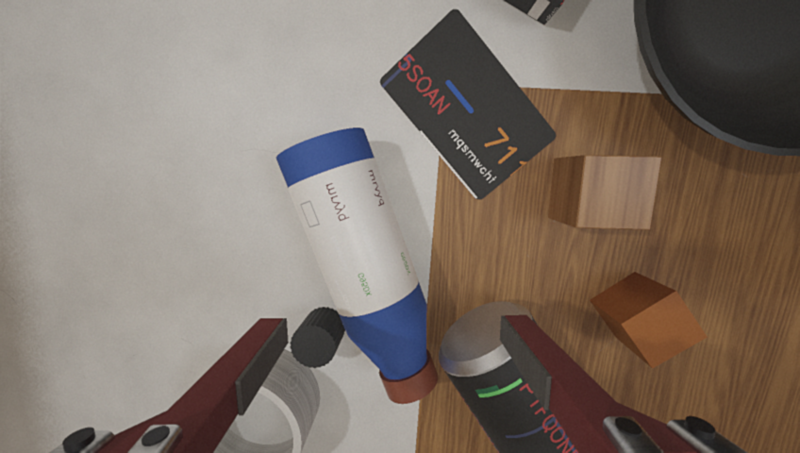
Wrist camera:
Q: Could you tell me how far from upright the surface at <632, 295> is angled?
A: about 0°
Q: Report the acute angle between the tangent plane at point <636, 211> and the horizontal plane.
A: about 0°
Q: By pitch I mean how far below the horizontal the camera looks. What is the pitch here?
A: about 80°
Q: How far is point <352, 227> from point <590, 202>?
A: about 4 inches
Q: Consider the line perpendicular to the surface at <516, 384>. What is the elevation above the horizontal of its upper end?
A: about 82°
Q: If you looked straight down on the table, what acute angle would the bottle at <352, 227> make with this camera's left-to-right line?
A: about 70°
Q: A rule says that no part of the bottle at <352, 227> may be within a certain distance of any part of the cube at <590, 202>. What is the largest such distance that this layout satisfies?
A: about 3 inches
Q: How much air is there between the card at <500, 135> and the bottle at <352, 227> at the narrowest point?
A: about 1 inch
